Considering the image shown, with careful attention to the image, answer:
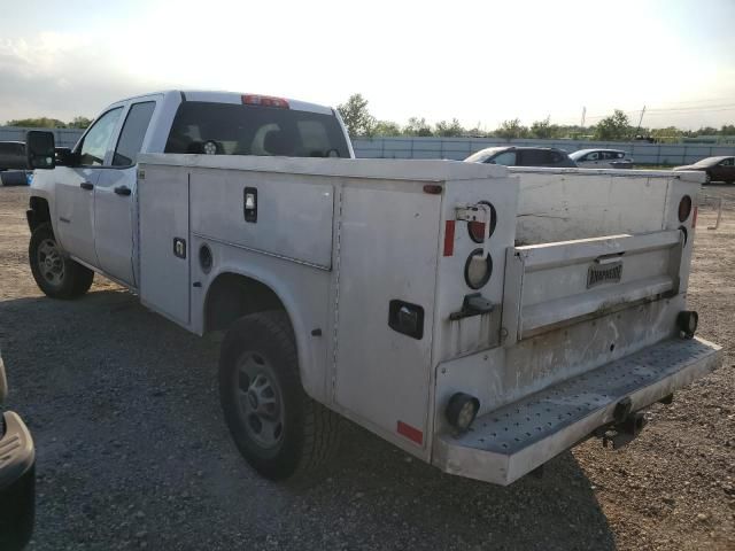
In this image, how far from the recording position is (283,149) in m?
4.95

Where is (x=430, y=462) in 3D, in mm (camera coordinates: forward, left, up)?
(2295, -238, -709)

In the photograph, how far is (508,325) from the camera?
8.02 ft

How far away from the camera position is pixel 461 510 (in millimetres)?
3041

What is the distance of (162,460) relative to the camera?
3439mm

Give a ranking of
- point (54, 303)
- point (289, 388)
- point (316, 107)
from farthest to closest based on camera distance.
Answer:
1. point (54, 303)
2. point (316, 107)
3. point (289, 388)

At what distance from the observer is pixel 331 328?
2.66m

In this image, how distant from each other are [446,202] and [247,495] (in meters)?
1.93

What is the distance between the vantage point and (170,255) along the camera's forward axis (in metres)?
4.02

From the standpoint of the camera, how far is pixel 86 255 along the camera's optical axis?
5520 millimetres

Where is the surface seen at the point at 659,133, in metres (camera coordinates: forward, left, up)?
(76.12, -36.84, 17.88)

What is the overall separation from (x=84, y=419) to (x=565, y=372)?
2993 mm

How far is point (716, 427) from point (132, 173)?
14.7ft

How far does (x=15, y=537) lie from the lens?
6.78ft

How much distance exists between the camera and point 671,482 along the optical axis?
334 centimetres

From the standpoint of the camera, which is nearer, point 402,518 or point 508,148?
point 402,518

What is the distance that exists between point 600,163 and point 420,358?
25.4 metres

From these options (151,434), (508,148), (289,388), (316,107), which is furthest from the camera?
(508,148)

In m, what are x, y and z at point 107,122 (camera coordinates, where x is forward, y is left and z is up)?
(5.47, 2.36, 1.39)

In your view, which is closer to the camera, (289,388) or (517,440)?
(517,440)

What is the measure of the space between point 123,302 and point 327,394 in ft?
15.1

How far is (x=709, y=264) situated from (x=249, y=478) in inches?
359
